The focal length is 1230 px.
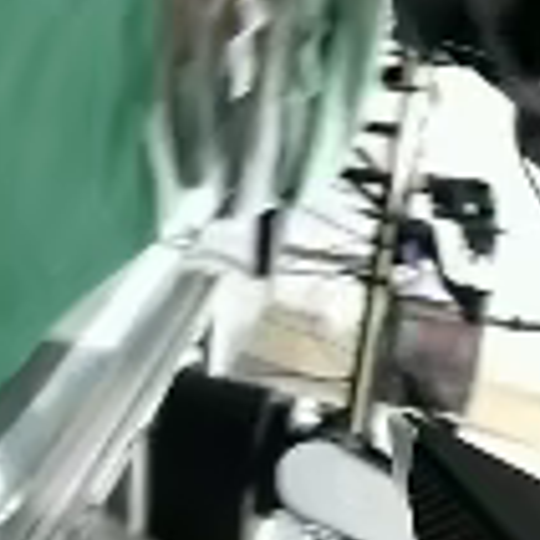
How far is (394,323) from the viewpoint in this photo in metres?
3.334

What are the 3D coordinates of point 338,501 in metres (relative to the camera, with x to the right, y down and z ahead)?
(0.044, 0.151, 0.806)

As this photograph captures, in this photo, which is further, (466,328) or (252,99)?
(466,328)

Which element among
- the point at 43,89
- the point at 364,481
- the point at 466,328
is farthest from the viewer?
the point at 466,328

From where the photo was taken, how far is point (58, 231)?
23.88 inches

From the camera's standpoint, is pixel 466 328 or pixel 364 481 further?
pixel 466 328

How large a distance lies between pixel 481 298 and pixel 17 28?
239.8 centimetres

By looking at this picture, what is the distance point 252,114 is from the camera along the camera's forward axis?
98.6 centimetres

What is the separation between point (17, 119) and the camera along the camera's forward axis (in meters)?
0.519

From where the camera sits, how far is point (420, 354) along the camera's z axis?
3.356 metres

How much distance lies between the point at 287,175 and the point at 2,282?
0.521 meters

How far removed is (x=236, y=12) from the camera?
928mm

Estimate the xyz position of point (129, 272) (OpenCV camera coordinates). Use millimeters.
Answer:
(-89, 2, 771)

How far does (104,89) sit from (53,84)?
0.080 meters

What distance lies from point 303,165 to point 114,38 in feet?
1.382

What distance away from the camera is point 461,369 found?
3.357 m

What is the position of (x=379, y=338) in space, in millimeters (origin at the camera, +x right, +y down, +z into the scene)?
(280, 178, 3200)

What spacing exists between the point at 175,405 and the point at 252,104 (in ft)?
0.909

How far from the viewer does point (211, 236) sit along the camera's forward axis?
1013 millimetres

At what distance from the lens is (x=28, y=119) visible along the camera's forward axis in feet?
1.737

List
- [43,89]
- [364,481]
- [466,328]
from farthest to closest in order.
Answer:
[466,328] → [364,481] → [43,89]

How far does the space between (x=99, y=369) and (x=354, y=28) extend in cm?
38.0

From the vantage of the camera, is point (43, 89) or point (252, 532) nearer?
point (43, 89)
